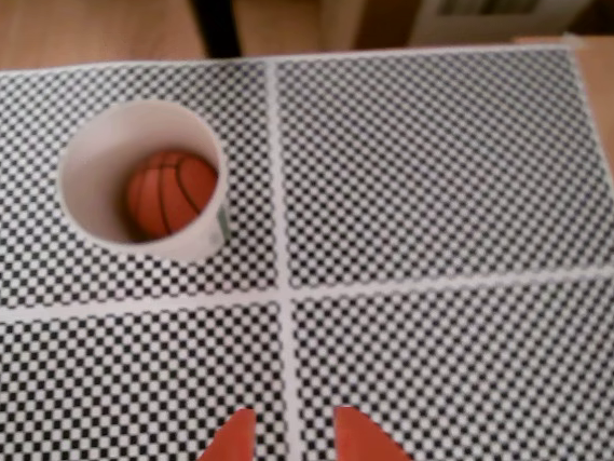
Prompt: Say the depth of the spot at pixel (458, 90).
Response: 31.4 cm.

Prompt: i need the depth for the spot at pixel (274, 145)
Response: 29.4 cm.

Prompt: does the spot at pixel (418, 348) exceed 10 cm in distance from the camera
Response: Yes.

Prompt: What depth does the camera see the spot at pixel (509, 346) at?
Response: 28.3 cm.

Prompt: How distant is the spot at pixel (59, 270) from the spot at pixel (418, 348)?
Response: 26.8 cm.

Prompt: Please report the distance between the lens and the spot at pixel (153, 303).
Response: 27.2 cm.

